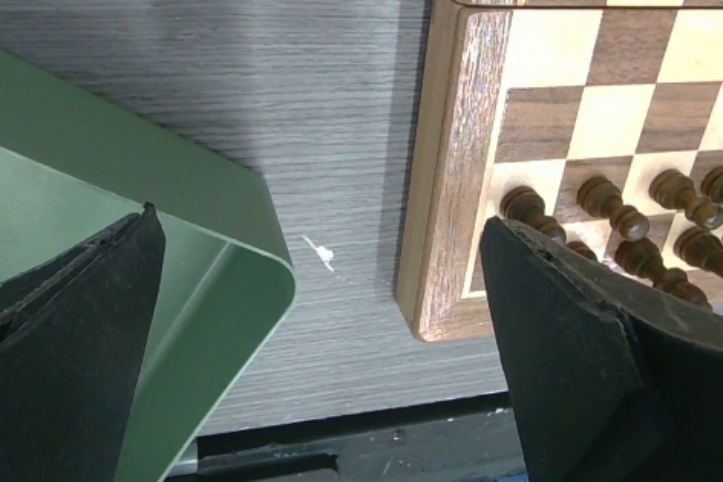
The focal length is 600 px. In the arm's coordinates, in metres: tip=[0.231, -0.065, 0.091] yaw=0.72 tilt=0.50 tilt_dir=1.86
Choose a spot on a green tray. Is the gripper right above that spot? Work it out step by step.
Green tray: pixel (77, 129)
Spot straight below the gripper: (277, 115)
Error right in the picture ≈ -0.062 m
Error up in the picture ≈ 0.014 m (measured parallel to the ground, though from here the point appears below the landing spot)
Picture right, in the arm's axes = (cos(yaw), sin(yaw)) = (cos(0.72), sin(0.72)) = (0.752, 0.659)
Picture up, in the arm's axes = (-sin(yaw), cos(yaw)) = (-0.659, 0.752)
Move = error right * picture right + error up * picture up = -0.062 * (0.752, 0.659) + 0.014 * (-0.659, 0.752) = (-0.056, -0.030) m
Target = tip + move = (0.231, -0.065) + (-0.056, -0.030) = (0.175, -0.095) m
Distance to move = sqrt((-0.056)^2 + (-0.030)^2) = 0.064 m
Lined up (within 0.02 m)? 0.064 >= 0.02, so no
